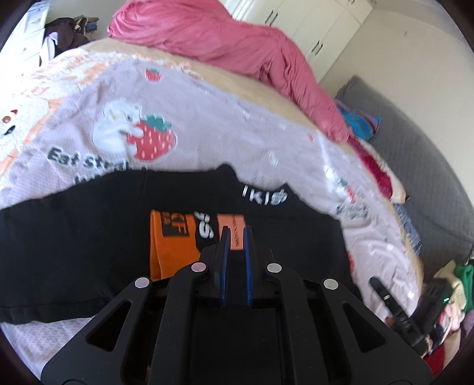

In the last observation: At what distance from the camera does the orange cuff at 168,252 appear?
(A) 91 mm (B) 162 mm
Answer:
(B)
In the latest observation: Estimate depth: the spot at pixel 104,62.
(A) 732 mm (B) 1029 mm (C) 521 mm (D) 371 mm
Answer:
(D)
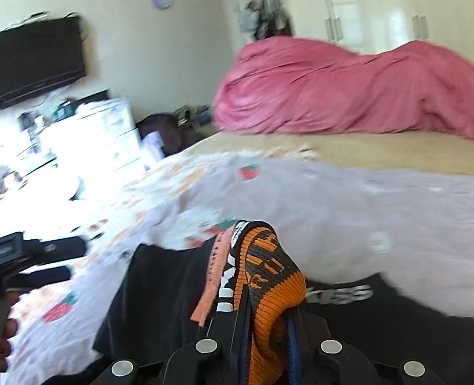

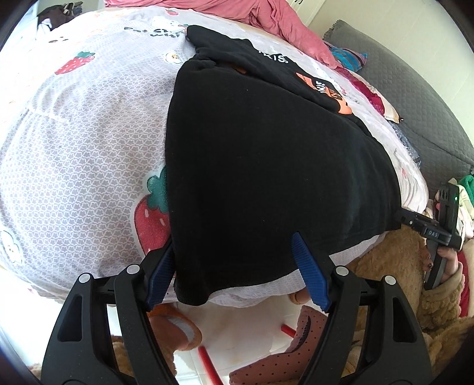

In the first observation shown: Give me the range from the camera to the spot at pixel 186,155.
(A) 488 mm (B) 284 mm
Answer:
(B)
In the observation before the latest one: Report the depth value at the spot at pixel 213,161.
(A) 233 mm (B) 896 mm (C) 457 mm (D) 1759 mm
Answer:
(B)
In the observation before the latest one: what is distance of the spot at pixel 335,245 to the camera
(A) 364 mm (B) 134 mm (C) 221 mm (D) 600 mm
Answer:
(A)
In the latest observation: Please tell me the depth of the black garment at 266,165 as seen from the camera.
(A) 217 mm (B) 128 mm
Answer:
(B)
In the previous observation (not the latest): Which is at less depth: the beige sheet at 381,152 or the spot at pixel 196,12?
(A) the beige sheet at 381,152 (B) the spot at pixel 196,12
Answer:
(A)
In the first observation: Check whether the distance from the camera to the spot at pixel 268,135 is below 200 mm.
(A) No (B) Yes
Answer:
(A)
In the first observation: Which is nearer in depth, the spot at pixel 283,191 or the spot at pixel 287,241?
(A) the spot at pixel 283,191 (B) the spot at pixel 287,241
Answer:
(B)
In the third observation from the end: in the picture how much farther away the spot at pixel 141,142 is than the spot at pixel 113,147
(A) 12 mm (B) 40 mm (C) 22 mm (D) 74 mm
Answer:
(B)
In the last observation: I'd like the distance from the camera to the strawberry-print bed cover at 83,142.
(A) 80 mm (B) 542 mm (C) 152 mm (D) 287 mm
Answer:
(A)
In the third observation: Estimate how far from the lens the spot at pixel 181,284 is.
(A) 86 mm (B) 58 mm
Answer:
(A)
